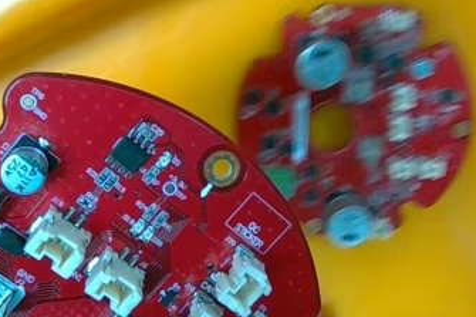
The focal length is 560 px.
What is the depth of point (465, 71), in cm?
20.6
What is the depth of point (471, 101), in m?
0.210
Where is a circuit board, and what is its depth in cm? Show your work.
Location: (411, 120)
Edges: (286, 21), (432, 204)
Apparent size = sqrt((432 - 286)**2 + (204 - 21)**2) = 234 px
True size ~ 9.3 cm
Depth = focal length * true size / apparent size = 560 * 9.3 / 234 = 22.3 cm
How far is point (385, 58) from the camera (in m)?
0.206
